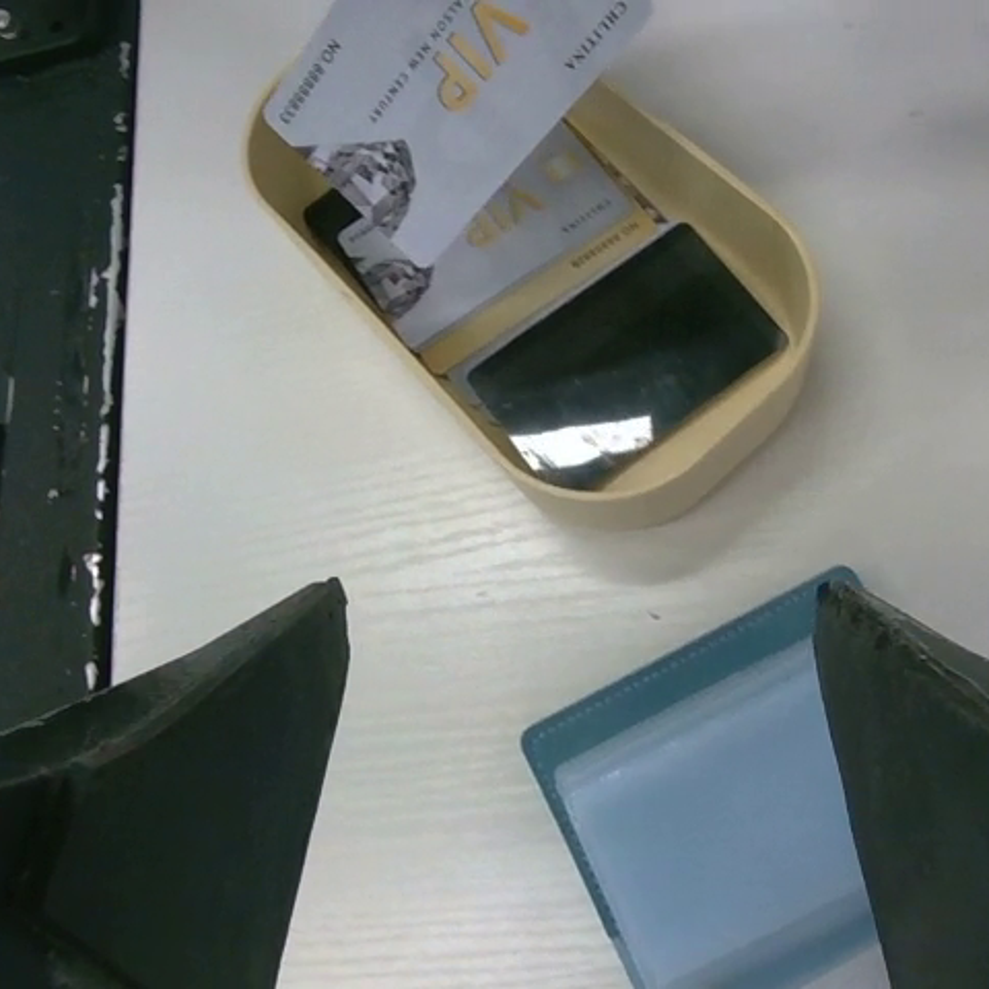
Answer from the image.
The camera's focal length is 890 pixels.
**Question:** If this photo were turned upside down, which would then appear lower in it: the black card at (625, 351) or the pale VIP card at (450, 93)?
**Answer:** the pale VIP card

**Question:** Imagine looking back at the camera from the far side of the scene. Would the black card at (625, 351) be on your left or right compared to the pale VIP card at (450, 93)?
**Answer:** left

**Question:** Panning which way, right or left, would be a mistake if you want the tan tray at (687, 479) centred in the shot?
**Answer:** left

